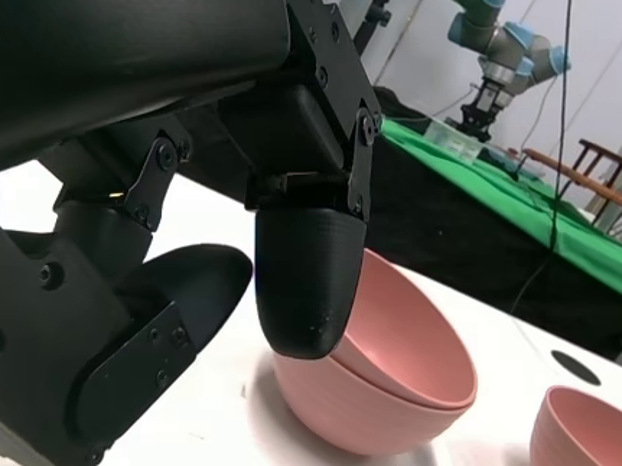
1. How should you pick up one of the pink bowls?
Grip it gently by the rim, with a finger on each side of its wall.
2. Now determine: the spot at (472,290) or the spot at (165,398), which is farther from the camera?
the spot at (472,290)
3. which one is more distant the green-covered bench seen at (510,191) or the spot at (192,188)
the green-covered bench seen at (510,191)
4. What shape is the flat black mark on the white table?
Oval
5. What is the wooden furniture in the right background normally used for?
Sitting on
